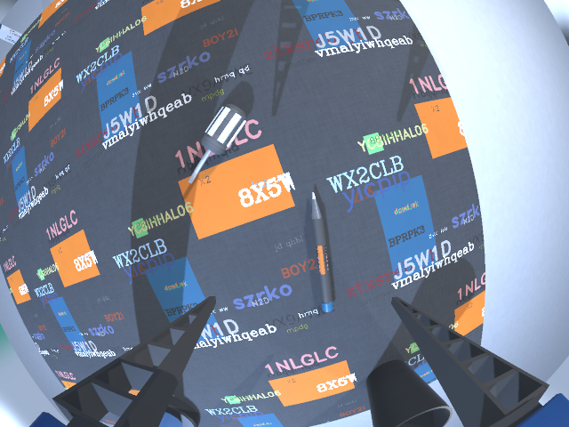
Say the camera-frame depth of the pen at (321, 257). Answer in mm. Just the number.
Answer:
195
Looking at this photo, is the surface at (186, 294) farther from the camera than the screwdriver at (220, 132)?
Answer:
yes
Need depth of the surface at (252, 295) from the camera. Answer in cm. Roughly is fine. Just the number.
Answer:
21
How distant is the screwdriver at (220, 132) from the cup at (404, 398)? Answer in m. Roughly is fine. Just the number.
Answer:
0.29
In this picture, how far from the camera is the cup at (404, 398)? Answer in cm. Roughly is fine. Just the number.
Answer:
16
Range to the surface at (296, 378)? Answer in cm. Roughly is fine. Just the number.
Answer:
22
